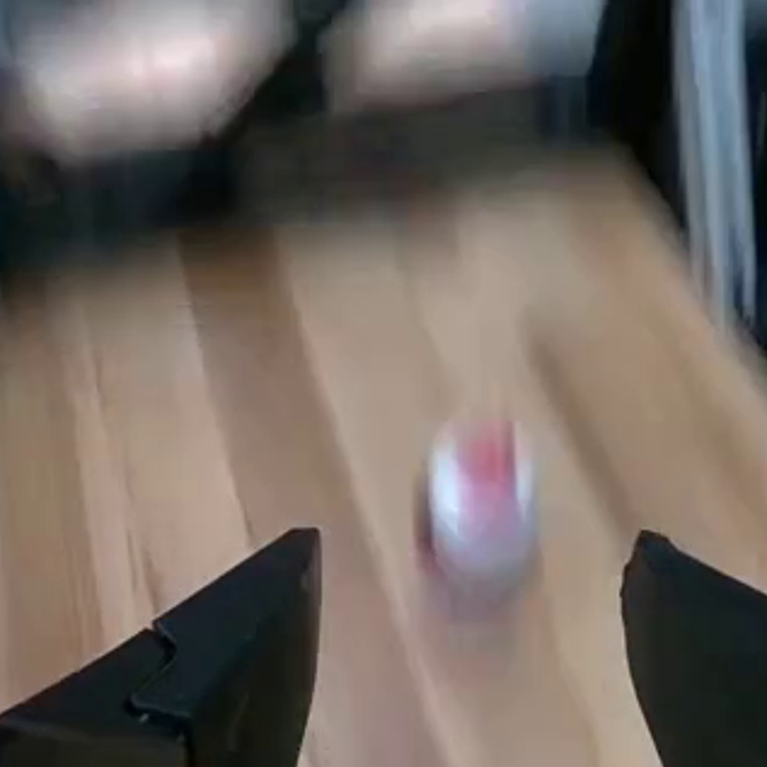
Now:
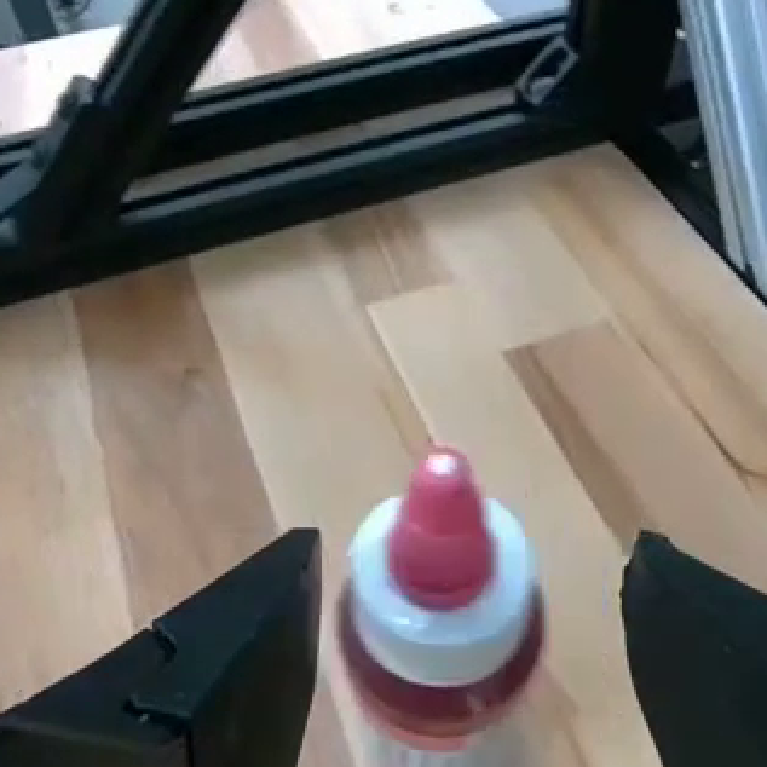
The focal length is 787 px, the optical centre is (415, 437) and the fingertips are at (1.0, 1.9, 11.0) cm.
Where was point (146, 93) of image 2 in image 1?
[259, 92]
